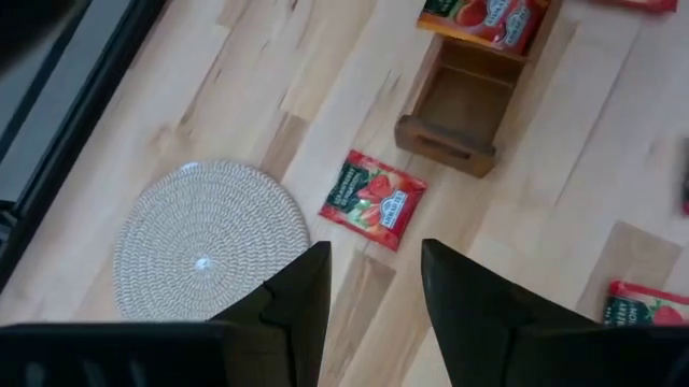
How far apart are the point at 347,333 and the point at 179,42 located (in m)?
0.345

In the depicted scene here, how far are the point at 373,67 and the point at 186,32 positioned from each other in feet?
0.690

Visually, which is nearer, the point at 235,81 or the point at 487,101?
the point at 487,101

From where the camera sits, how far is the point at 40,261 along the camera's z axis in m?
0.362

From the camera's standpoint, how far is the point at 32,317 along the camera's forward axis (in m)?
0.353

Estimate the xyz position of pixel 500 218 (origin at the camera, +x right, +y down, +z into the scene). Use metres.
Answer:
(0.125, 0.018, 0.284)

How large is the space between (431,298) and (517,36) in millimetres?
248

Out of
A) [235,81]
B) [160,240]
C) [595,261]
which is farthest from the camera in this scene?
[235,81]

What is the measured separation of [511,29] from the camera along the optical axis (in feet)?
0.861

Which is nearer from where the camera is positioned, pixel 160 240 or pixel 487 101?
pixel 487 101

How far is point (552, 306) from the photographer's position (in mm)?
65

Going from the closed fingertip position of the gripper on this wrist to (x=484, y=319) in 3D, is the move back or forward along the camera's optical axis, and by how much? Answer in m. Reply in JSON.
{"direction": "back", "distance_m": 0.043}

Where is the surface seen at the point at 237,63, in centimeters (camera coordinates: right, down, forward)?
(-11.2, -13.6, 35.5)

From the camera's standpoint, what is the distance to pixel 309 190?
0.319 m

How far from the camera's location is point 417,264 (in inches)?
11.45

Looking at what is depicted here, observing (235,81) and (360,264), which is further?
(235,81)

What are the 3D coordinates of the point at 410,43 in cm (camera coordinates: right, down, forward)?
(6.0, -14.3, 32.4)

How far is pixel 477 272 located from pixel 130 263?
35.0cm

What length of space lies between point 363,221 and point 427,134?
0.314 feet

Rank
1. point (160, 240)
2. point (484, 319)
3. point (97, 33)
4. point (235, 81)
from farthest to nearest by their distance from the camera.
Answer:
point (97, 33) → point (235, 81) → point (160, 240) → point (484, 319)

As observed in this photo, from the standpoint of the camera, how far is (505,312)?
6.3cm

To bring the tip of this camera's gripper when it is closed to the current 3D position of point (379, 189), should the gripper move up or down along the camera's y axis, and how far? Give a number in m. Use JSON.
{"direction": "up", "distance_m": 0.025}

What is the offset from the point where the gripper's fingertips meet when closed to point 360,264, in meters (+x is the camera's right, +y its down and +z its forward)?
(0.002, 0.039, 0.190)

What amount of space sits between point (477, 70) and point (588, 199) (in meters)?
0.136

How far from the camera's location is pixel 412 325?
0.284 m

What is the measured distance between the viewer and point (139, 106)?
1.213 feet

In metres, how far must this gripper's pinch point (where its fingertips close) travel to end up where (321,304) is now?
0.029
